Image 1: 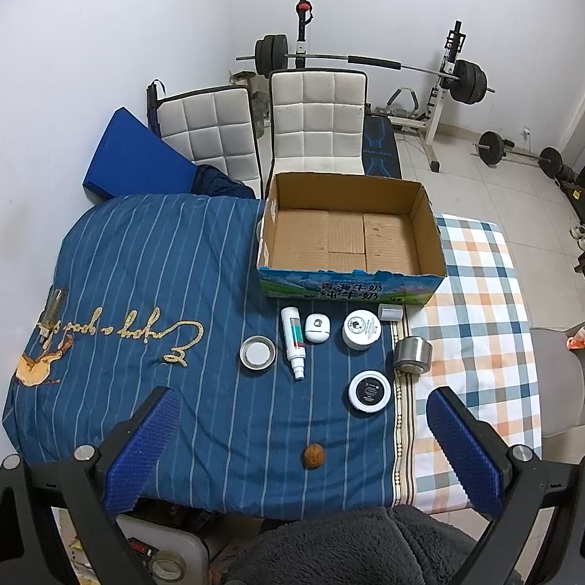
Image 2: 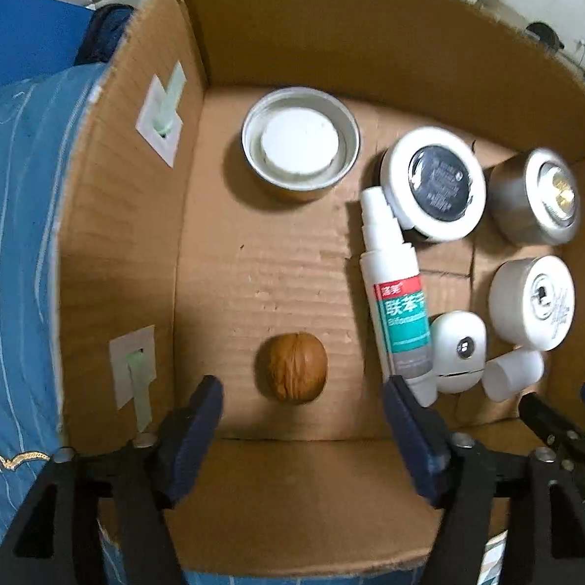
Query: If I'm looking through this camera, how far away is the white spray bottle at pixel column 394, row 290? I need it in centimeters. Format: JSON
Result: {"value_cm": 15.3}
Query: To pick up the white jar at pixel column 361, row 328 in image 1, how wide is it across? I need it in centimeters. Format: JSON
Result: {"value_cm": 6.9}
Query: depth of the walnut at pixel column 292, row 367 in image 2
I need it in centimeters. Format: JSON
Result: {"value_cm": 14.9}
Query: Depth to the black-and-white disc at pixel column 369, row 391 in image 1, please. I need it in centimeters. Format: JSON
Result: {"value_cm": 47.8}
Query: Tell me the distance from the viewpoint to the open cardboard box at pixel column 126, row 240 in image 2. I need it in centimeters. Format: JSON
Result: {"value_cm": 10.3}
